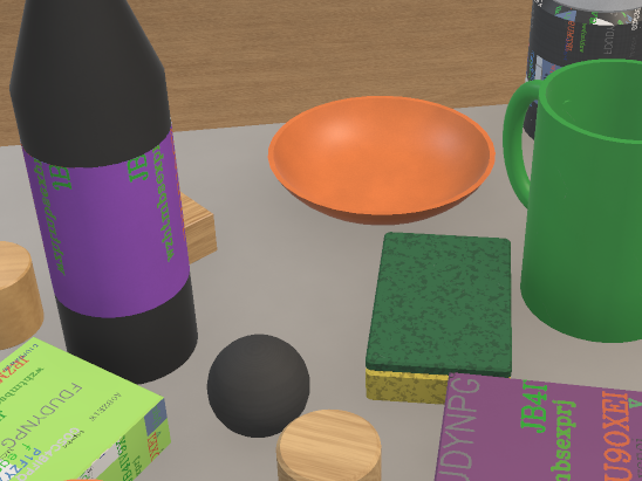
As for the sponge at <438, 315> and the bowl at <381, 159>, the farther away is the bowl.
In this image, the depth of the box at <28, 434> is roughly 428 millimetres.
The camera depth at point <148, 448> is 445 millimetres.
From the viewpoint of this photo, point <114, 112> is 411 millimetres away.
The range from the camera to point <104, 21> is 402 millimetres.
